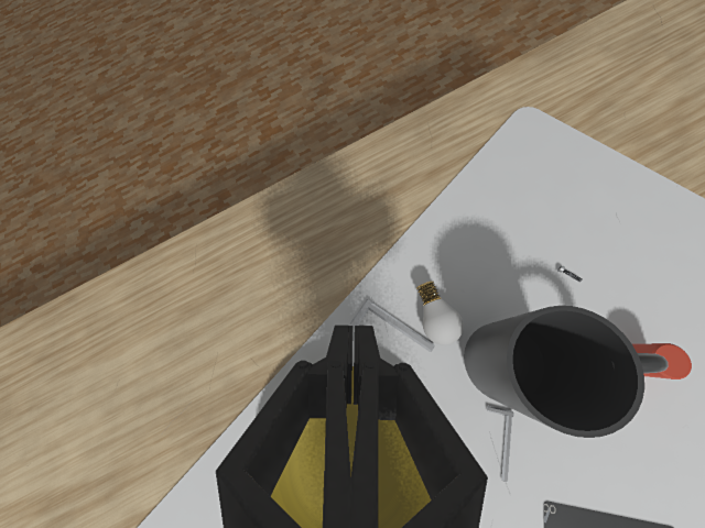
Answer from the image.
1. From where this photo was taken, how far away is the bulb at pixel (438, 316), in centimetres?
Looks like 24.1 centimetres.
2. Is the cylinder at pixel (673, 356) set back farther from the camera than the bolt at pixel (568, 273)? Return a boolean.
false
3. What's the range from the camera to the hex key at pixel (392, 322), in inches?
It's roughly 10.6 inches from the lens.
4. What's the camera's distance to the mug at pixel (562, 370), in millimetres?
Roughly 220 millimetres from the viewpoint.
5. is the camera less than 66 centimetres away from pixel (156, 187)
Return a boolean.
false
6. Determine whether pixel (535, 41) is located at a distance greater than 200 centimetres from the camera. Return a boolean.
false
